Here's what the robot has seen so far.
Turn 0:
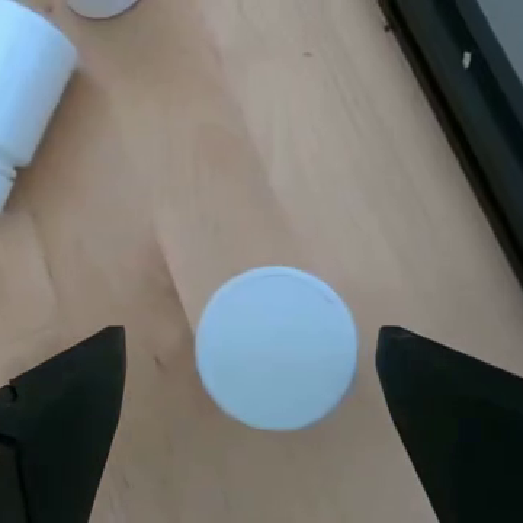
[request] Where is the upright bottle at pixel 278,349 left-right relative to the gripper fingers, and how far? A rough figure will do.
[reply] Right: 5 mm
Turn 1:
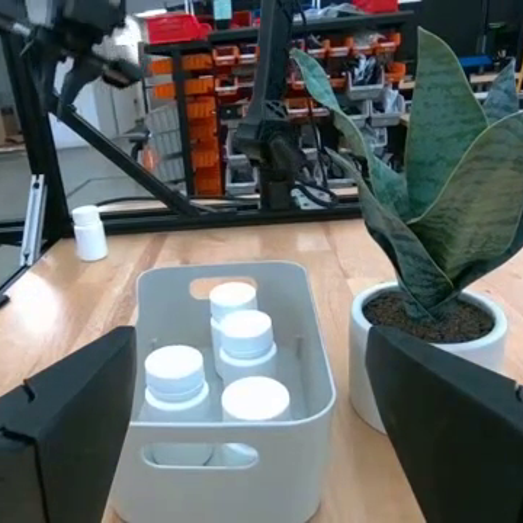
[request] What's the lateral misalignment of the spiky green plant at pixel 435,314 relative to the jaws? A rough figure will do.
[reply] Right: 137 mm
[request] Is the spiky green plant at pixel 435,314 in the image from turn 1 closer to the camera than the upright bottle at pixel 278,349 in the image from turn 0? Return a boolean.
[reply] False
